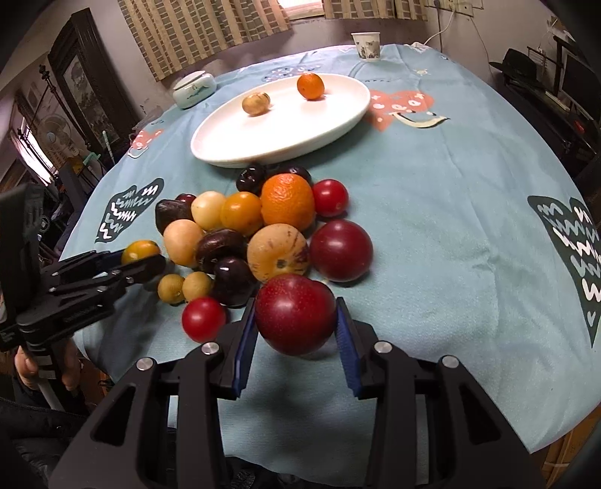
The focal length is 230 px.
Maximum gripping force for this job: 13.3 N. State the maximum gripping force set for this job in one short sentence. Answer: The maximum gripping force is 13.3 N.
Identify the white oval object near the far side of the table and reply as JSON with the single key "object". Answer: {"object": "plate"}
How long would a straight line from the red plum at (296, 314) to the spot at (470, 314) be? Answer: My estimate is 109 millimeters.
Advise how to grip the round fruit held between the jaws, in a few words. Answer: Gently, without squeezing hard.
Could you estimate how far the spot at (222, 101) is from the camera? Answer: It's about 456 millimeters away.
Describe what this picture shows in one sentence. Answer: Two grippers are at a table with a light blue cloth, one of them holding a dark red fruit in front of a pile of assorted fruits, with a white plate behind them.
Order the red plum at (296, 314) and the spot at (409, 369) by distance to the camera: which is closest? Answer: The spot at (409, 369) is nearer the lens.
